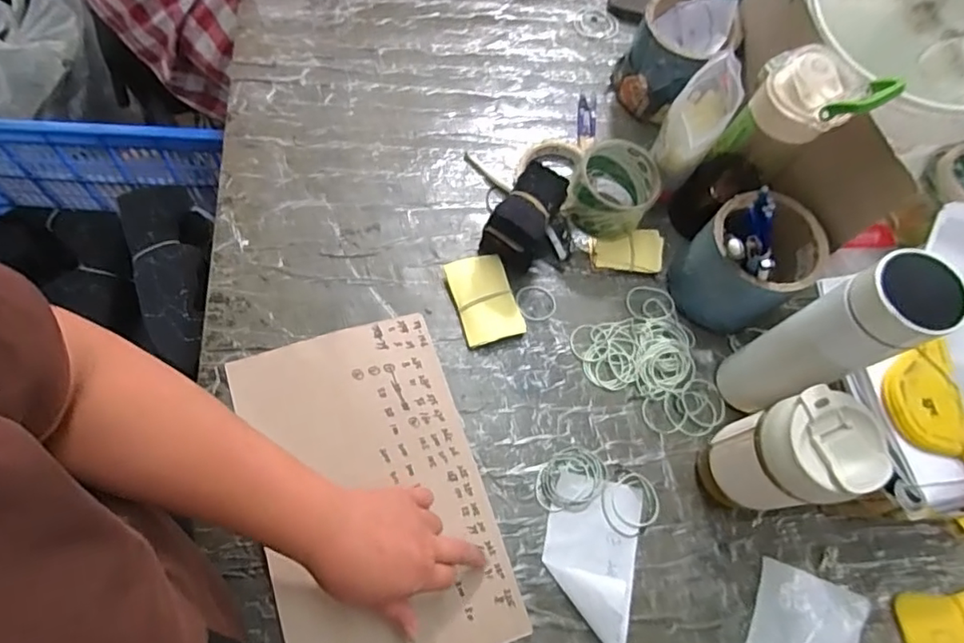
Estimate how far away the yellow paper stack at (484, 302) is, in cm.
60.7
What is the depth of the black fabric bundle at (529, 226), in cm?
59.9
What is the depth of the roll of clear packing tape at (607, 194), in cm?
62.2
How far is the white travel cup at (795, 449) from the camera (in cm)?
49.8
